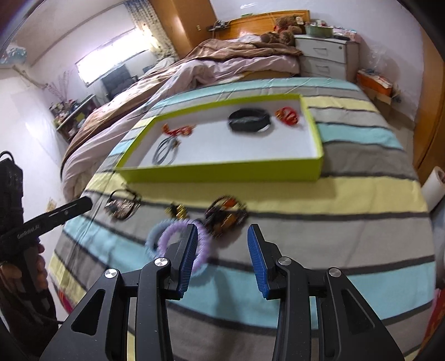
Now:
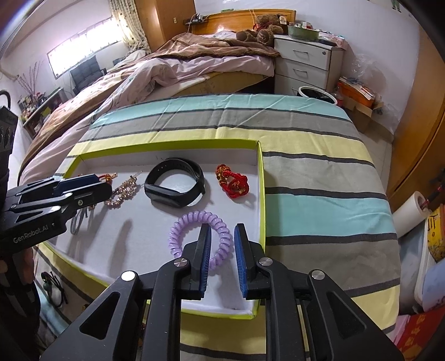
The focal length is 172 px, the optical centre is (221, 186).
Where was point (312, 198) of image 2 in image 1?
[338, 126]
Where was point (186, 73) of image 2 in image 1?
[223, 72]
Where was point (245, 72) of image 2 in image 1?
[274, 70]
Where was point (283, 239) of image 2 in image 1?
[325, 143]
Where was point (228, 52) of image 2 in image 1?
[256, 53]
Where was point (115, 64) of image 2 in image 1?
[145, 71]
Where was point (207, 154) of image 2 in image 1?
[267, 105]
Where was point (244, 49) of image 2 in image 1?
[270, 50]
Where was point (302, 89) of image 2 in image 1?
hidden
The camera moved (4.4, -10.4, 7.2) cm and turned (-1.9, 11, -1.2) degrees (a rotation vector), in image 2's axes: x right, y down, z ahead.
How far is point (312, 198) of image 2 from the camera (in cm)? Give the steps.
Match in image 1: (338, 126)
Lens distortion: too large to triangulate
Estimated depth ≈ 15.1 cm
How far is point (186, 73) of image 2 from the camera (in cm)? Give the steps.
Match in image 1: (223, 72)
Lens distortion: too large to triangulate
Estimated depth ≈ 71.0 cm
